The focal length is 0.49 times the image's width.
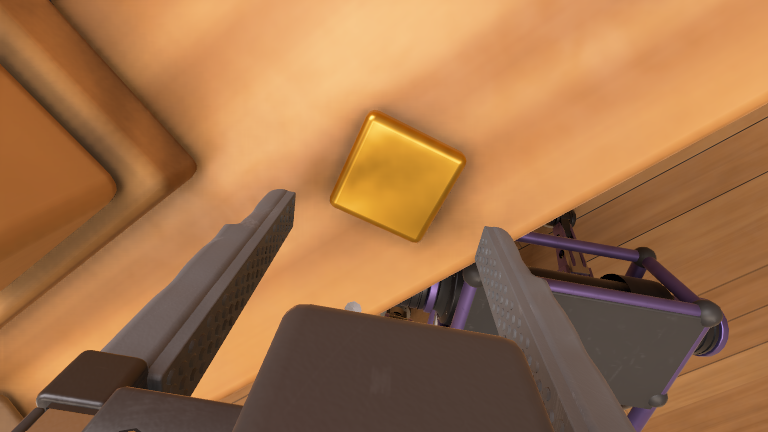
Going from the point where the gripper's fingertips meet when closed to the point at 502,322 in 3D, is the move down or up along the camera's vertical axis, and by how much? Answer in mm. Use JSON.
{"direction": "down", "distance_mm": 30}

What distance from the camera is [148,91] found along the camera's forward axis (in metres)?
0.171

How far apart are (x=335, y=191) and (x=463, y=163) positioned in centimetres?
5.8

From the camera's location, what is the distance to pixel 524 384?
0.043 metres

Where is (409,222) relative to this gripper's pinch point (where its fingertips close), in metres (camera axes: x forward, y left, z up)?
(0.009, -0.010, 0.001)

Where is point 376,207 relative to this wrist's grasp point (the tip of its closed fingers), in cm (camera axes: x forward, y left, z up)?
(0.7, 0.5, 0.8)

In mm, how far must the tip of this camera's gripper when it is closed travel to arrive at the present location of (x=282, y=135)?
63

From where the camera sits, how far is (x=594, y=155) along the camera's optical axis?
17.3 cm

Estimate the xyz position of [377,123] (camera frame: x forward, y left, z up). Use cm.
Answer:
(16.0, 0.3, 3.8)

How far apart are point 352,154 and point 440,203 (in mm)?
45

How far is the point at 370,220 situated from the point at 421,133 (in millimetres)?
45

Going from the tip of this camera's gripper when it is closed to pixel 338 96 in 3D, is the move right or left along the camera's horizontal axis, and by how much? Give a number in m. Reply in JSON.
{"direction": "left", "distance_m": 0.021}

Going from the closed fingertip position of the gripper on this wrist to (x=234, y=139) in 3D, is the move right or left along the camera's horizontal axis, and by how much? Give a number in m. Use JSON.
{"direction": "left", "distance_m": 0.070}

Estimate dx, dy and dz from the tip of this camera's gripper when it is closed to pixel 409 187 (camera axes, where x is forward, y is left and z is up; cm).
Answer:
(0.2, -1.0, 1.7)

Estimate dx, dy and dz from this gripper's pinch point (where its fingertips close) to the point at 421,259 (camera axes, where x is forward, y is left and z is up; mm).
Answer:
(31, -18, -18)

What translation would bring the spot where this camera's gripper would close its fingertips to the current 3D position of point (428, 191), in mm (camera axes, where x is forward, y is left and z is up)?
(3, -18, 15)

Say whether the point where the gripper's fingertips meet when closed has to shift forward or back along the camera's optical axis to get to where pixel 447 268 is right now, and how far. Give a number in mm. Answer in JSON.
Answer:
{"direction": "forward", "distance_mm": 33}

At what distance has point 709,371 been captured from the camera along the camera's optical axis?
4.066 feet

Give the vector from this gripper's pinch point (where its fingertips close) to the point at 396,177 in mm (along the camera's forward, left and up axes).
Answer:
(1, -4, 21)

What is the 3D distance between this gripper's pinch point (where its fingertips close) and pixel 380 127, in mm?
42
